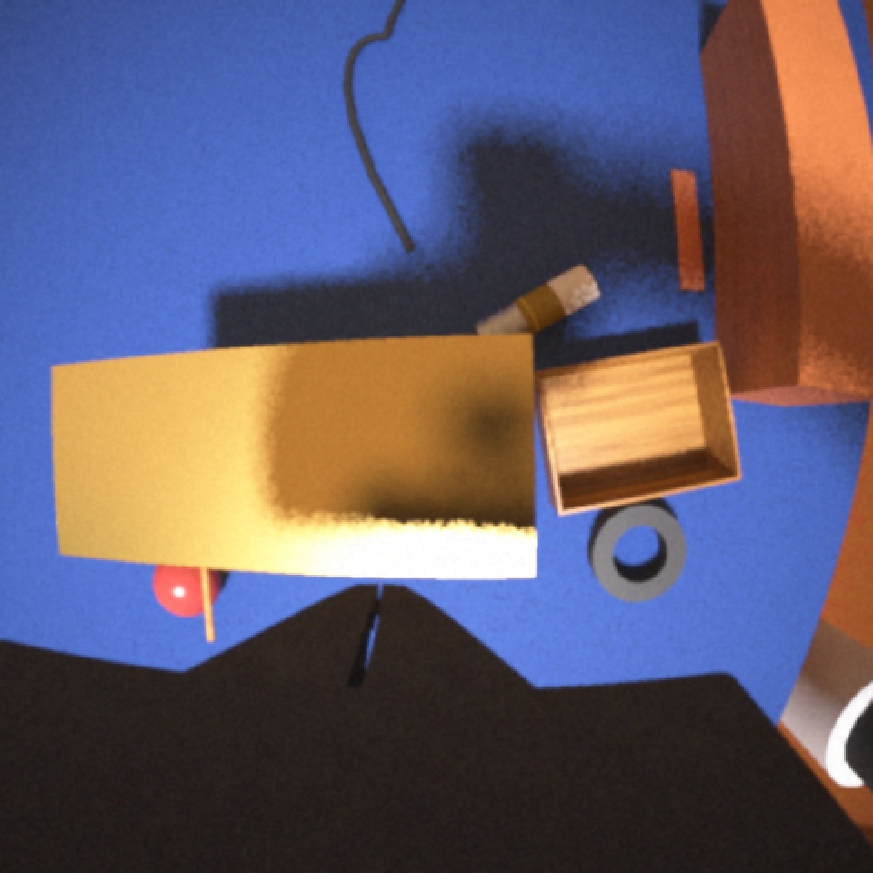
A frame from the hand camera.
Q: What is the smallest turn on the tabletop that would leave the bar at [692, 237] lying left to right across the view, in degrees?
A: 89 deg
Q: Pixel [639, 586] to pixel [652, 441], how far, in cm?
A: 8.2cm
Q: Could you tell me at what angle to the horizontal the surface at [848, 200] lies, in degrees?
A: 0 deg
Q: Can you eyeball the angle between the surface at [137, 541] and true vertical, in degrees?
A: 90 deg
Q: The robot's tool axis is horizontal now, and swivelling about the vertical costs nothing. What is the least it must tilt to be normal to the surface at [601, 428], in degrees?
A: 90 deg
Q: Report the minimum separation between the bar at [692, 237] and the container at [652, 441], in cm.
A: 3.6cm
